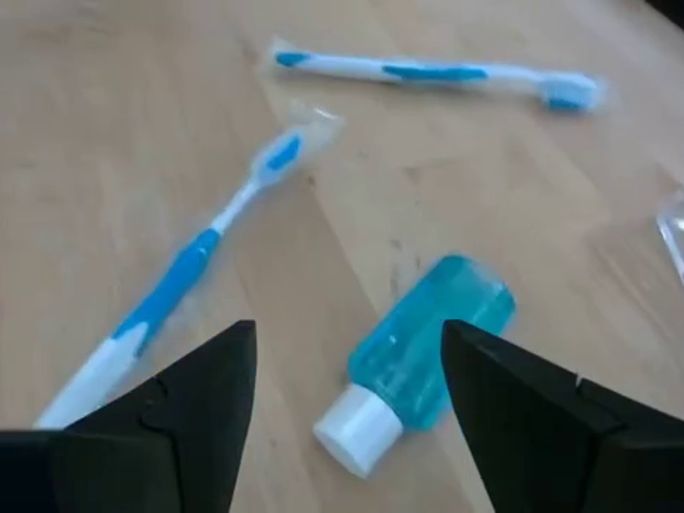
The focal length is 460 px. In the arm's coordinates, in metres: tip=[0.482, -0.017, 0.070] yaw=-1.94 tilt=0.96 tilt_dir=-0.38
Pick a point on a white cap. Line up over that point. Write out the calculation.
White cap: at (358, 429)
Spot straight below the gripper: (331, 407)
Gap right in the image: about 0.009 m
Gap up in the image: about -0.008 m
Image right, in the arm's axes = (cos(yaw), sin(yaw)) = (cos(-1.94), sin(-1.94)) = (-0.361, -0.933)
Image up, in the arm's axes = (-sin(yaw), cos(yaw)) = (0.933, -0.361)
Move = gap right * image right + gap up * image up = 0.009 * (-0.361, -0.933) + (-0.008) * (0.933, -0.361) = (-0.011, -0.006) m
Target = tip + move = (0.482, -0.017) + (-0.011, -0.006) = (0.471, -0.023) m
Distance to move = sqrt((-0.011)^2 + (-0.006)^2) = 0.013 m
Lined up before moving (within 0.02 m)? 0.013 < 0.02, so yes
